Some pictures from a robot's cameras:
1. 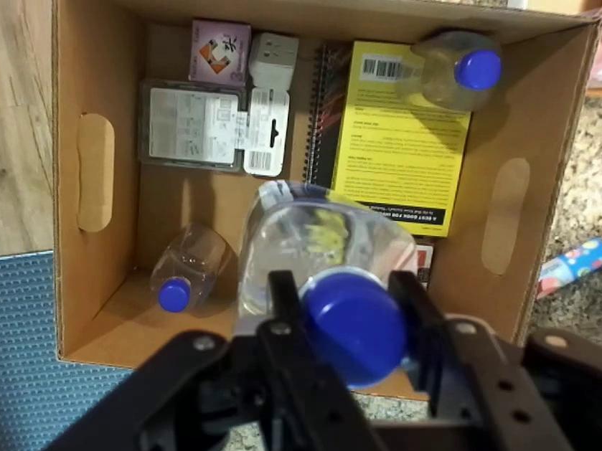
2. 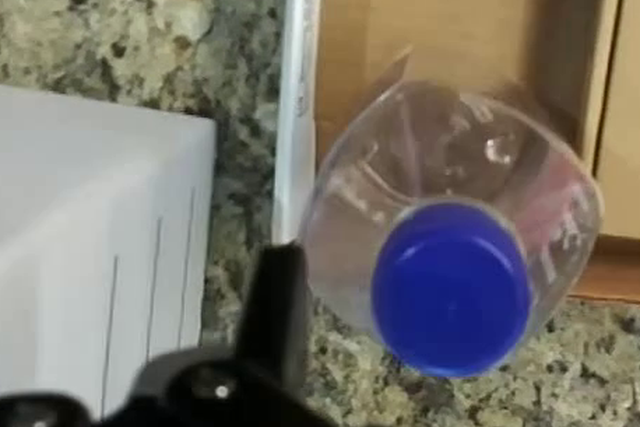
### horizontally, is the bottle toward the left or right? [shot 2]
right

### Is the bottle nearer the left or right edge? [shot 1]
left

